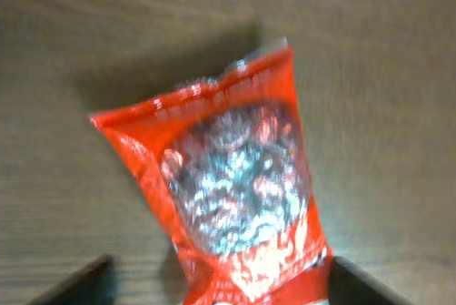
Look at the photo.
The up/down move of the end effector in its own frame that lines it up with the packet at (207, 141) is 2.5 centimeters up.
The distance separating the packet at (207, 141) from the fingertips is 5.8 centimeters.
